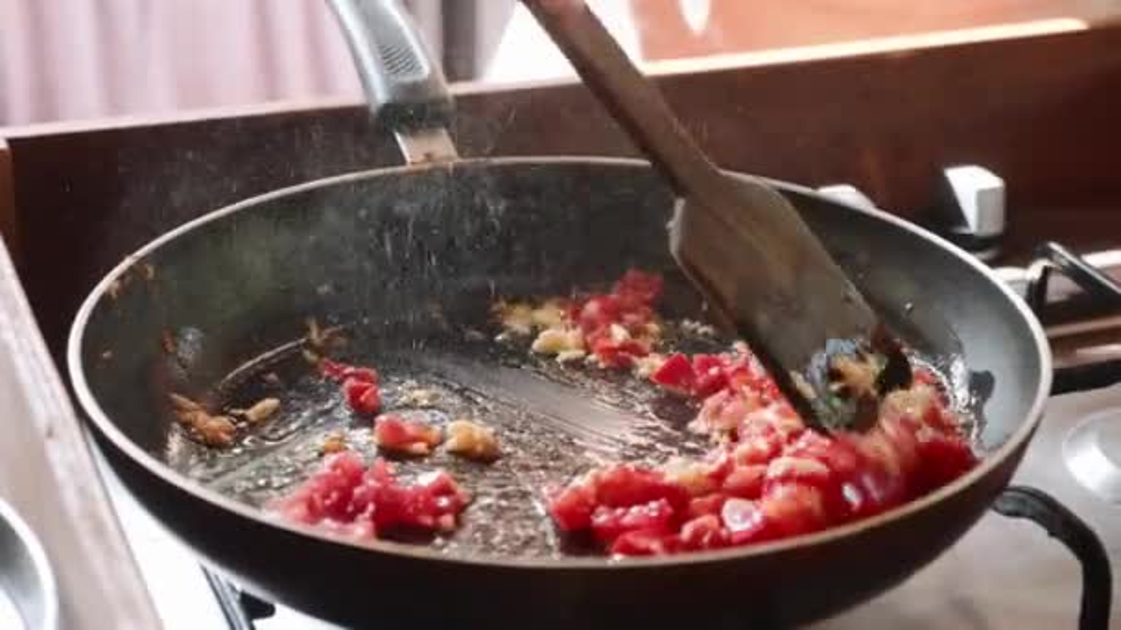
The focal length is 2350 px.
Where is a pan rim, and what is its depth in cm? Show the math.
Location: (509, 560)
Edge pixels: (67, 361), (1033, 428)
Span in pixels = sqrt((1033 - 67)^2 + (428 - 361)^2) = 968 px
Actual span ≈ 27.5 cm
Depth = focal length * actual span / span in pixels = 2350 * 27.5 / 968 = 66.8 cm
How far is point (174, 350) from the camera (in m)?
0.828
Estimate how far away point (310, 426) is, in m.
0.798
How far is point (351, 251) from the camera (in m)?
0.890
